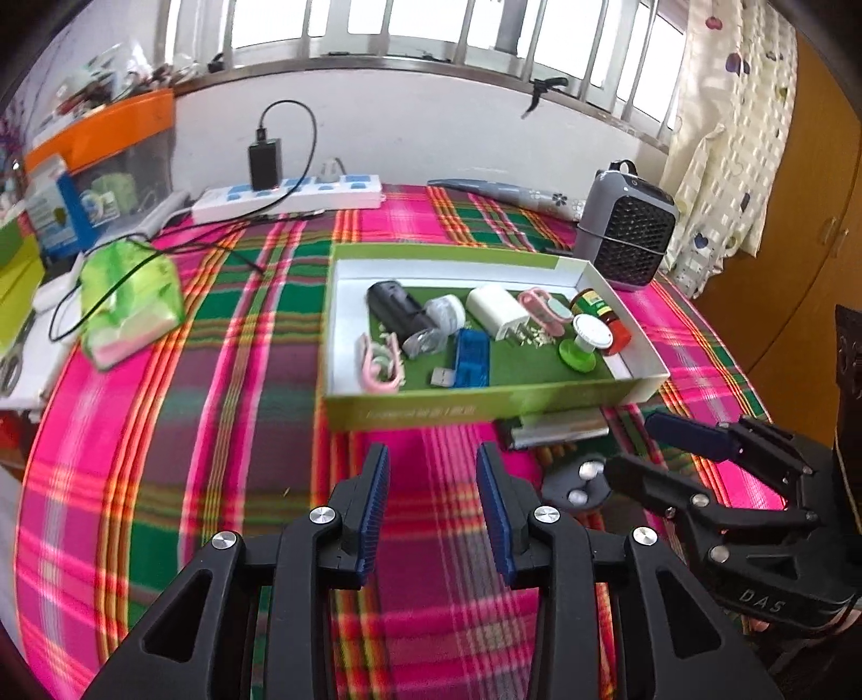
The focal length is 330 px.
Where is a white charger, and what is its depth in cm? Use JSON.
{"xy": [493, 311], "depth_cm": 23.4}
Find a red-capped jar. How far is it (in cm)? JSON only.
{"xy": [606, 321], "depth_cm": 23.9}
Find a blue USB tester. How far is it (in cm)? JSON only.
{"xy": [472, 358], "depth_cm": 20.8}
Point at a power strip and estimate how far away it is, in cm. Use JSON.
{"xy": [291, 194], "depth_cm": 34.0}
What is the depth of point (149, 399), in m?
0.17
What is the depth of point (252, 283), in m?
0.25
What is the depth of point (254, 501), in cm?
14.3
